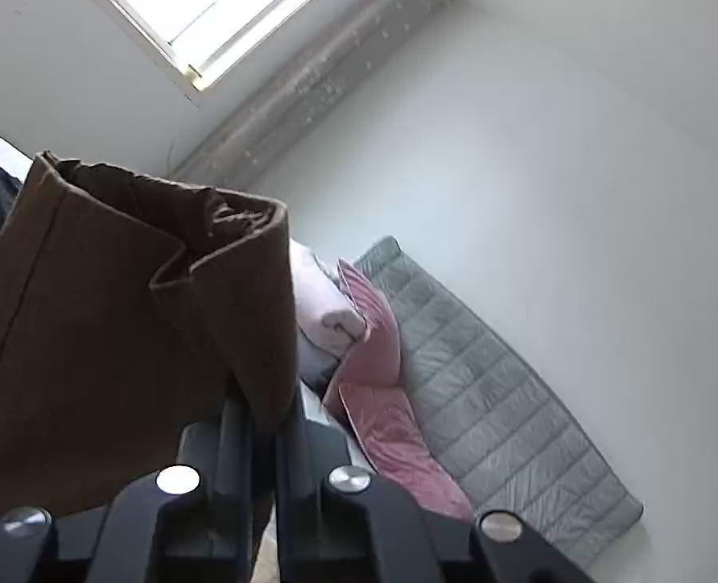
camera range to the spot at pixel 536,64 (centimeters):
254
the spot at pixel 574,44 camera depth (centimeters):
233
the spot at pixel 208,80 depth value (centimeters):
228
